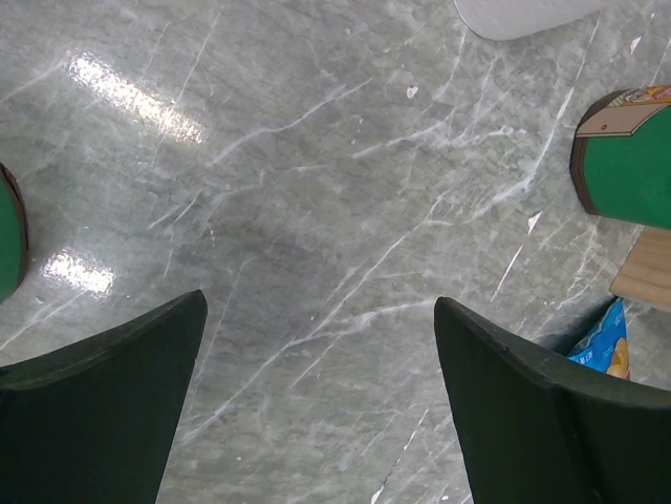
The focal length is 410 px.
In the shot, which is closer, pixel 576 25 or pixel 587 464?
pixel 587 464

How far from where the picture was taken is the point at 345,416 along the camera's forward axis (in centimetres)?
35.3

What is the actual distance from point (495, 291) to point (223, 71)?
298 mm

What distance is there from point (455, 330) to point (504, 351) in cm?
3.1

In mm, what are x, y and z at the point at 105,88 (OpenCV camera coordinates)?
(-133, -97, 237)

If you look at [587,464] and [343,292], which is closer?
[587,464]

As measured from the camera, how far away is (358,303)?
33.3cm

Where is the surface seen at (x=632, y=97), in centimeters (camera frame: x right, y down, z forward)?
(25.9, -13.7, 35.2)

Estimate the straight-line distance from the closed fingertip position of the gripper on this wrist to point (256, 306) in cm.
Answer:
16.2

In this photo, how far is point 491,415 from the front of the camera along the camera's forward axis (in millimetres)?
95

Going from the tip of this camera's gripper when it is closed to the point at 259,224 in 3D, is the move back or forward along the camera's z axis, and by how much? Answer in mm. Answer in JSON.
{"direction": "forward", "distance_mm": 139}

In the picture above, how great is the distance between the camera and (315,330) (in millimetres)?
324

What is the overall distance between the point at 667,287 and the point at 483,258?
8.01 inches

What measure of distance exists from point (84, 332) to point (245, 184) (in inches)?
5.56

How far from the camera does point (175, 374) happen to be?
0.407 ft

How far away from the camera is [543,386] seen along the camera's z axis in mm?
72

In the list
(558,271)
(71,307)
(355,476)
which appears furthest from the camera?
(558,271)

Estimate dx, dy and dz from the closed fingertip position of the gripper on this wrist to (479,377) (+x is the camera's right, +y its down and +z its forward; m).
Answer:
(0.043, 0.013, -0.046)

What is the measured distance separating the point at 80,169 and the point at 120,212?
0.107ft

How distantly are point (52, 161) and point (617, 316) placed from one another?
0.52 metres

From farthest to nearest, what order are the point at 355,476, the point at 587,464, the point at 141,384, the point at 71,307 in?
the point at 355,476 → the point at 71,307 → the point at 141,384 → the point at 587,464

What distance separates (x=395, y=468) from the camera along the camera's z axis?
1.276ft

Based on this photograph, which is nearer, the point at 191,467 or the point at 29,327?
the point at 29,327

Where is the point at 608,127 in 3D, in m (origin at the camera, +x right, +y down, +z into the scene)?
(0.238, -0.110, 0.352)

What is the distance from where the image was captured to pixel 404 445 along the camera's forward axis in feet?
1.27

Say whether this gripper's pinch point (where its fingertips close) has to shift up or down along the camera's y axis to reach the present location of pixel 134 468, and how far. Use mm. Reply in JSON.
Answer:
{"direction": "down", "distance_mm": 35}

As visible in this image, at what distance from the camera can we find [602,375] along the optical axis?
0.08 meters
